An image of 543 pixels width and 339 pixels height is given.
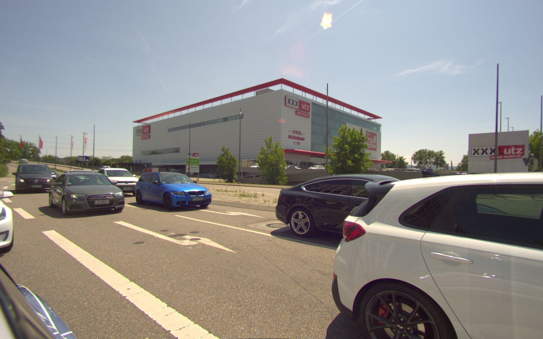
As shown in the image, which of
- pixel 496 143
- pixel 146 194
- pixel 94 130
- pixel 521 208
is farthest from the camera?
pixel 94 130

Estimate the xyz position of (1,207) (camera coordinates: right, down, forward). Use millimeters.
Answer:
(-4881, 702, 5179)

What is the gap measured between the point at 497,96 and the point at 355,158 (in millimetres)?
14574

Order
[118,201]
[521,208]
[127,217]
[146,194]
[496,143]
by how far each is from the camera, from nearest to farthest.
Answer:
[521,208]
[127,217]
[118,201]
[146,194]
[496,143]

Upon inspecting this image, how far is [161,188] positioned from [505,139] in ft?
111

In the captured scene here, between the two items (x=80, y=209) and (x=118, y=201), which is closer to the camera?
(x=80, y=209)

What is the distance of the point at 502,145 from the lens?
95.4 ft

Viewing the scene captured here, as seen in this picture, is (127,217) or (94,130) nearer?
(127,217)

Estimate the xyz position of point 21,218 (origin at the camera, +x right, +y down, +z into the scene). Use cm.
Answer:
(-746, 149, 857)

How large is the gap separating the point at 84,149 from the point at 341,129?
70.5m

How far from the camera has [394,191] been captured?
2.36 meters

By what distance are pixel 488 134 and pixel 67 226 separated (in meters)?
36.9

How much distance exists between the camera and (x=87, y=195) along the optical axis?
918 centimetres

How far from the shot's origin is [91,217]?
882 cm

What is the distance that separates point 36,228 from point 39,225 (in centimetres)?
39

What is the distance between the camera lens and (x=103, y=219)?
8598mm

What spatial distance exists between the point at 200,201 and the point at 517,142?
32697 millimetres

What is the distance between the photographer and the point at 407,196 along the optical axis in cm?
220

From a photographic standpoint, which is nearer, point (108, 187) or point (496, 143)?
point (108, 187)

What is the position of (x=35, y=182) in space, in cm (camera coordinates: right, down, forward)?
(-1471, 87, 1789)

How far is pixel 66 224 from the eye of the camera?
7785 millimetres

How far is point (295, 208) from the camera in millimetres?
6283

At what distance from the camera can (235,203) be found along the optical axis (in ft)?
38.9
